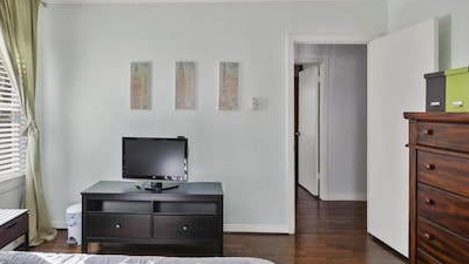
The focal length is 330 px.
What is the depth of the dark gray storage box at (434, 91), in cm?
221.7
